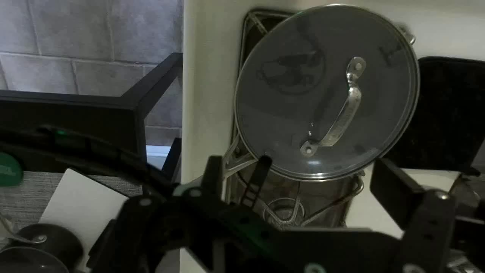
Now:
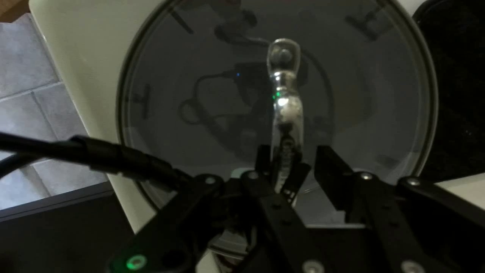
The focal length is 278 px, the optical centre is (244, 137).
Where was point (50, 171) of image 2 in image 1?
[16, 67]
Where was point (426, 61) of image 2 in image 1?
[414, 92]
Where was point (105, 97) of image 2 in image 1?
[209, 40]
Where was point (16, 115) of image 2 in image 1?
out of view
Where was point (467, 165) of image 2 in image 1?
[403, 160]
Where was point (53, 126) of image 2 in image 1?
[35, 21]
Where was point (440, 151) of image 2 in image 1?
[394, 147]
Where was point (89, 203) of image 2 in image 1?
[110, 111]
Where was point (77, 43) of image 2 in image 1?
out of view
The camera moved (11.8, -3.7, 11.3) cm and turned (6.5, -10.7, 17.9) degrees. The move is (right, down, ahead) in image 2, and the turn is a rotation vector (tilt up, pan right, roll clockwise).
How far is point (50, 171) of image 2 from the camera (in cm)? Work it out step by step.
Same point in image 1: (16, 67)
Lens distortion: small
Without the rotation = (16, 67) rotated by (-6.5, 10.7, -17.9) degrees = (89, 162)
Disparity in x = 89 - 50 = 39 px
Pixels from centre = 89 - 244 = -155 px
Depth = (focal length × move right - pixels from centre × move ahead) / disparity = (278 × 11.8 - (-155) × 11.3) / 39 = (3280.4 - (-1751.5)) / 39 = 5031.9 / 39 = 129.0 cm
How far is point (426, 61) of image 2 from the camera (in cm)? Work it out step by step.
Same point in image 1: (414, 92)
Lens distortion: small
Without the rotation = (414, 92) rotated by (-6.5, 10.7, -17.9) degrees = (468, 55)
Disparity in x = 468 - 426 = 42 px
Pixels from centre = 468 - 244 = 224 px
Depth = (focal length × move right - pixels from centre × move ahead) / disparity = (278 × 11.8 - 224 × 11.3) / 42 = (3280.4 - 2531.2) / 42 = 749.2 / 42 = 17.8 cm
